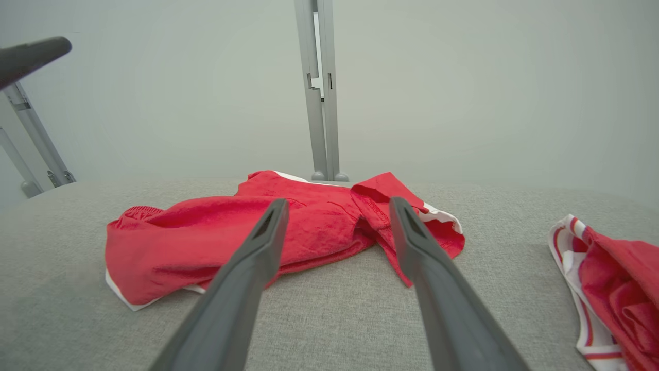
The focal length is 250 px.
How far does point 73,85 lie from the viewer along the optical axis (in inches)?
29.57

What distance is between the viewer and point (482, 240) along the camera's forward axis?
0.871 feet

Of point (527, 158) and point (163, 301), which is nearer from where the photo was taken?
point (163, 301)

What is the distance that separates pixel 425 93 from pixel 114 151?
997 millimetres

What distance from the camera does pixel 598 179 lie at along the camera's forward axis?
596mm

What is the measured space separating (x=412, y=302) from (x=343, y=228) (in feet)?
0.271

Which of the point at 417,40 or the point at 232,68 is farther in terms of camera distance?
the point at 232,68

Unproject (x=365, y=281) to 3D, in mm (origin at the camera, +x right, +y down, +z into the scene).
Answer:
(33, 87, 225)

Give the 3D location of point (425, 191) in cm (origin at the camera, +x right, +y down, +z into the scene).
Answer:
(14.1, 1.1, 37.1)

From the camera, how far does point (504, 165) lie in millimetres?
625

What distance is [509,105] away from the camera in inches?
22.05

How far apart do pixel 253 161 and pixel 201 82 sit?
0.821 ft

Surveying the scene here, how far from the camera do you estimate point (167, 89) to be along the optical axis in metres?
0.704

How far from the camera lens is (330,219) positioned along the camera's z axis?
232mm

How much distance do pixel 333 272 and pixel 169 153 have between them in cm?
79.2

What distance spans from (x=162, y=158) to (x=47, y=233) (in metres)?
0.542

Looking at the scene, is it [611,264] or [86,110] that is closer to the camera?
[611,264]

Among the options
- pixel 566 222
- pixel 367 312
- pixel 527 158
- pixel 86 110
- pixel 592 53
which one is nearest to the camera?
pixel 367 312

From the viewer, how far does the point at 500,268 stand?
232 mm

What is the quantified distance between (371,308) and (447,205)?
0.188 meters

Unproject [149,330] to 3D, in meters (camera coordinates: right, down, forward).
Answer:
(-0.144, 0.117, 0.198)

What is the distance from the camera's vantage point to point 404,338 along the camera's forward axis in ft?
0.595

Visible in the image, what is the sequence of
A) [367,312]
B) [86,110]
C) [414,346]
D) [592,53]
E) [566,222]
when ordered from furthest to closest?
[86,110] > [592,53] > [566,222] > [367,312] > [414,346]
